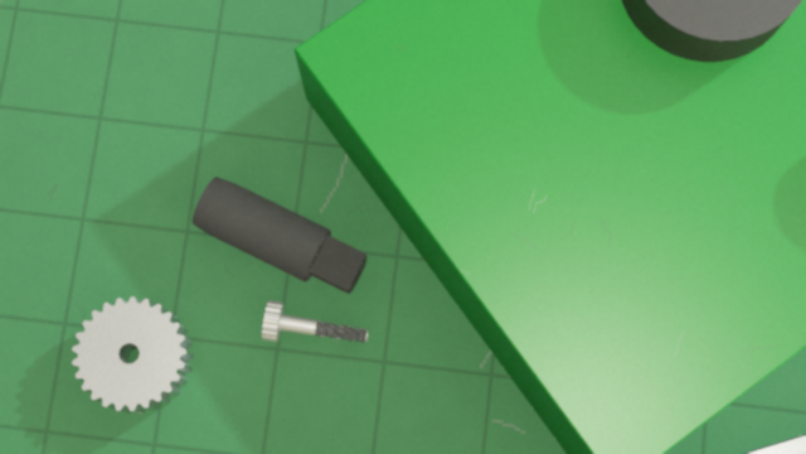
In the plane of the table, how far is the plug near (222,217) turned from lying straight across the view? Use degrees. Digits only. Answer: 26
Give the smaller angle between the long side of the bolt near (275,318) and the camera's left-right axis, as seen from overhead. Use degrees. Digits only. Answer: 9
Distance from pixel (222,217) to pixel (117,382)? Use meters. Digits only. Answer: 0.056
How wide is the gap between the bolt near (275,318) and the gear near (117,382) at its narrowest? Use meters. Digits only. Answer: 0.021
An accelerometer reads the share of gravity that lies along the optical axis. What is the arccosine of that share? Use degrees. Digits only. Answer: 11
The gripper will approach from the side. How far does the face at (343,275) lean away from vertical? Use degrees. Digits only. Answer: 90
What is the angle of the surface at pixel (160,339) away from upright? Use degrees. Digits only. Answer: 90
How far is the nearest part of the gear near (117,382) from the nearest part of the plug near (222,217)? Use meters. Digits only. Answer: 0.025
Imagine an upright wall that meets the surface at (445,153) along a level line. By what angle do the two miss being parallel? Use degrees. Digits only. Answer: 90
